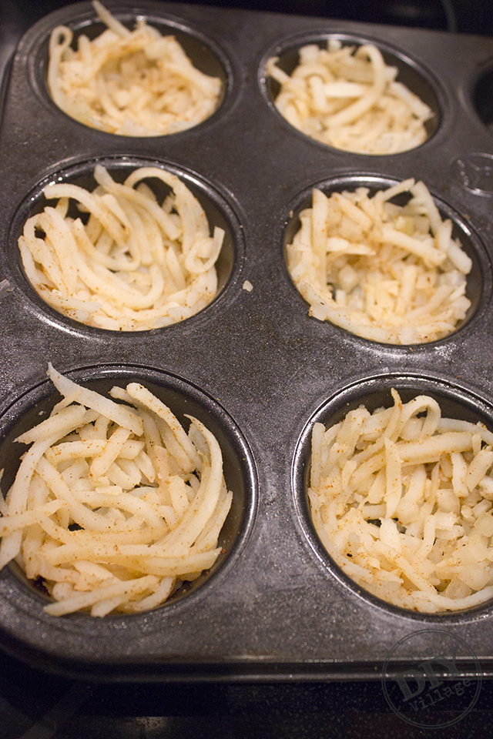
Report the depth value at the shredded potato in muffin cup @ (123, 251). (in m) 0.306
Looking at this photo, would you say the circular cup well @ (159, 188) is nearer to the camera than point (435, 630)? no
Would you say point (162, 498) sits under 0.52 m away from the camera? yes
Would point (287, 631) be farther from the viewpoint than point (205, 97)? no
